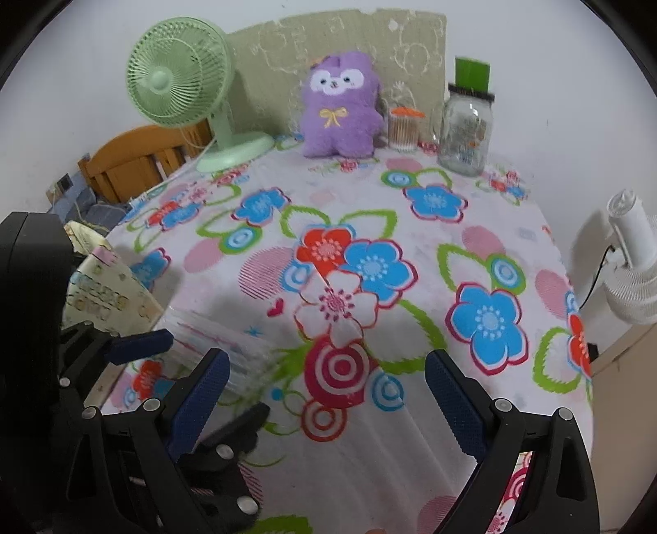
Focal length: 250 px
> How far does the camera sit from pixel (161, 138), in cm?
54.0 centimetres
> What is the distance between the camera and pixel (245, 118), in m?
0.497 metres
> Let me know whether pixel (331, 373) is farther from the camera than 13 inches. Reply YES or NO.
NO
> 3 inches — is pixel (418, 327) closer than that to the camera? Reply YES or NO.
NO
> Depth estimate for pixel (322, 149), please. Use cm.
37.3 centimetres
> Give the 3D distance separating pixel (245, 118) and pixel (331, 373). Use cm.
59.8 centimetres
